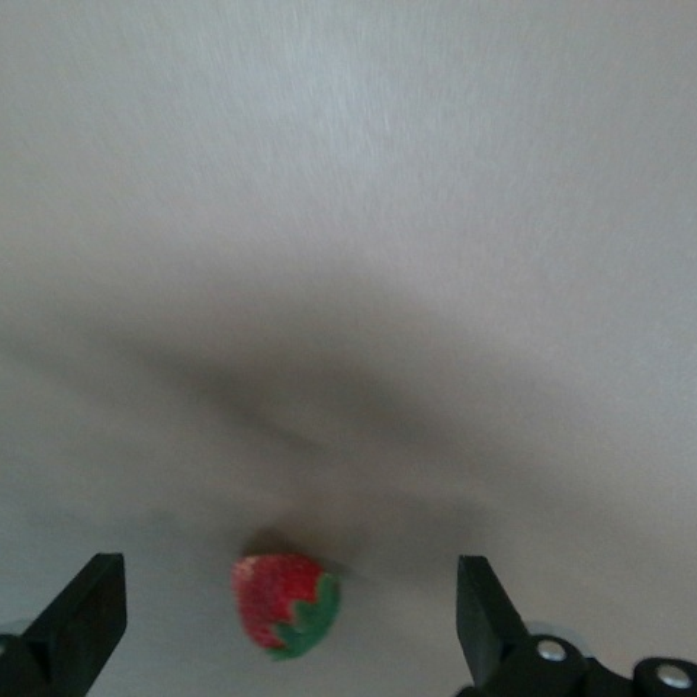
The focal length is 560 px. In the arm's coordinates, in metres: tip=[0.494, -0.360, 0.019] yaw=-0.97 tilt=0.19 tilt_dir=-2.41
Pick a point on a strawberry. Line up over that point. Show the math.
Strawberry: pixel (286, 594)
Spot straight below the gripper: (295, 521)
Offset right in the picture: about -0.003 m
Offset up in the picture: about -0.013 m
Picture right, in the arm's axes = (cos(yaw), sin(yaw)) = (cos(-0.97), sin(-0.97)) = (0.565, -0.825)
Picture up, in the arm's axes = (-sin(yaw), cos(yaw)) = (0.825, 0.565)
Move = offset right * picture right + offset up * picture up = -0.003 * (0.565, -0.825) + (-0.013) * (0.825, 0.565) = (-0.012, -0.005) m
Goal = tip + move = (0.494, -0.360) + (-0.012, -0.005) = (0.482, -0.365) m
Length of the move = sqrt((-0.012)^2 + (-0.005)^2) = 0.013 m
Lined up already (within 0.02 m)? 0.013 < 0.02, so yes
